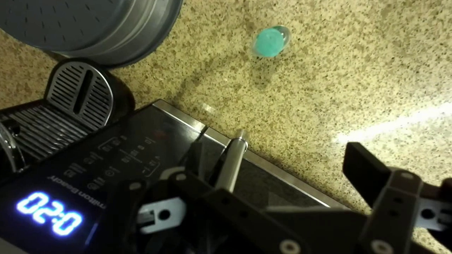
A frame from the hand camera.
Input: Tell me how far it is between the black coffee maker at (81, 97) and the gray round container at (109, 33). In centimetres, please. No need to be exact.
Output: 10 cm
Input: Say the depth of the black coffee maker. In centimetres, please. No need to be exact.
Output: 33 cm
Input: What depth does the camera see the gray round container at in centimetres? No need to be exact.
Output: 28 cm
